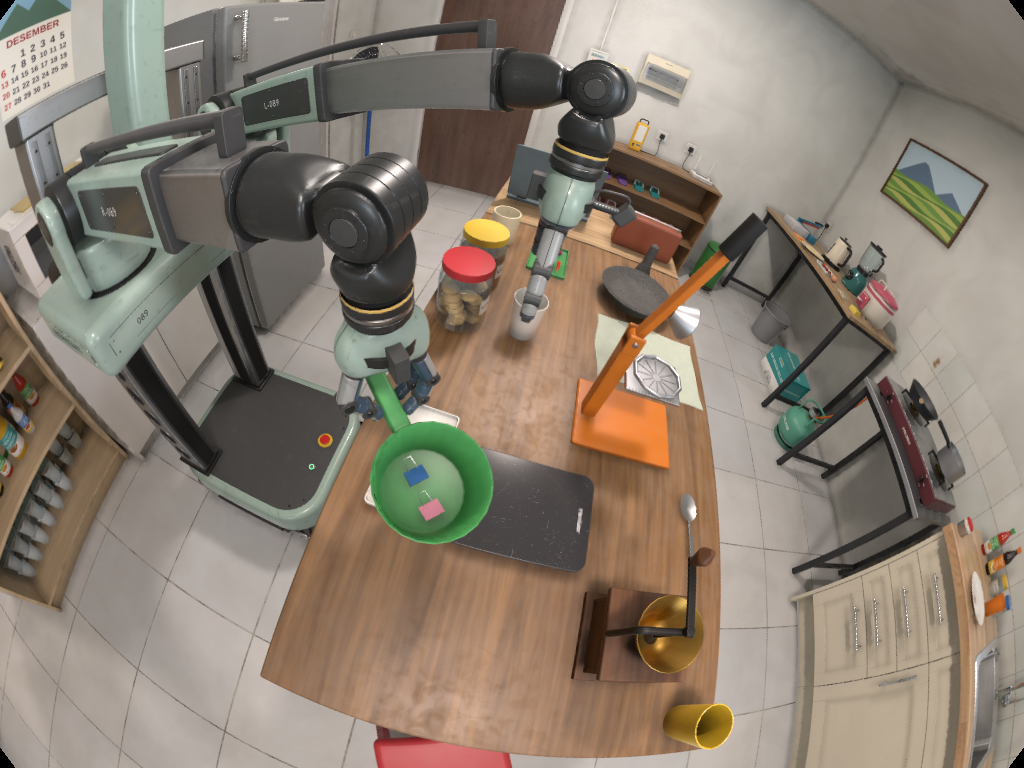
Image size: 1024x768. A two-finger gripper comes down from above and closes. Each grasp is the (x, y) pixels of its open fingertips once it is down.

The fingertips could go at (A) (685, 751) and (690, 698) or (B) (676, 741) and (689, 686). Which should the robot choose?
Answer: A

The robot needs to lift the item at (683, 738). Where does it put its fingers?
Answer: [[680, 751], [694, 697]]

